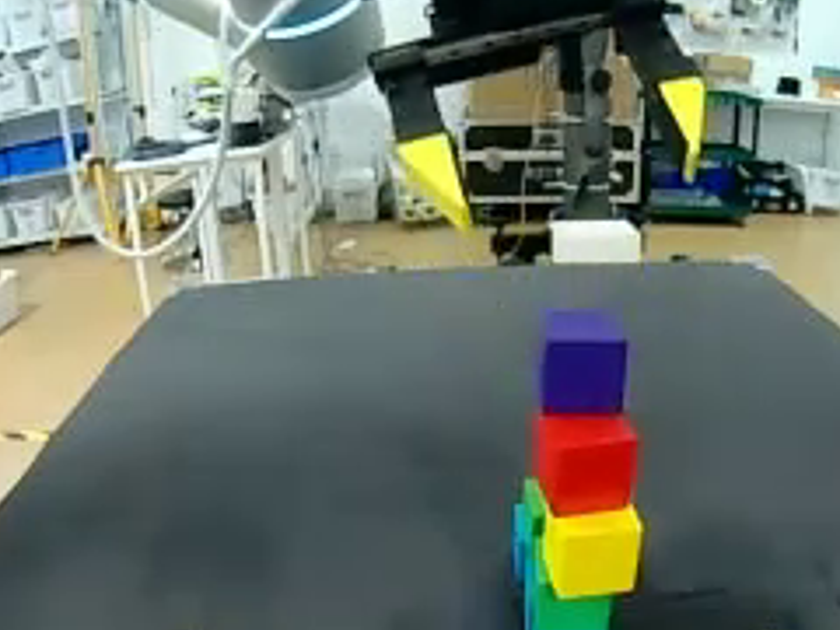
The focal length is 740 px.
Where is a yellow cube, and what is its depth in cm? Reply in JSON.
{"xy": [589, 544], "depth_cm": 26.1}
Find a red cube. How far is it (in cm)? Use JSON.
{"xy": [589, 453], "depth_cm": 25.6}
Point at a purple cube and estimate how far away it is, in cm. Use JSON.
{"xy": [589, 351], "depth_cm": 26.5}
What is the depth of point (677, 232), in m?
3.861
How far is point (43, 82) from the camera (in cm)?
345.3
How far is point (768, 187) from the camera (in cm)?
426.5
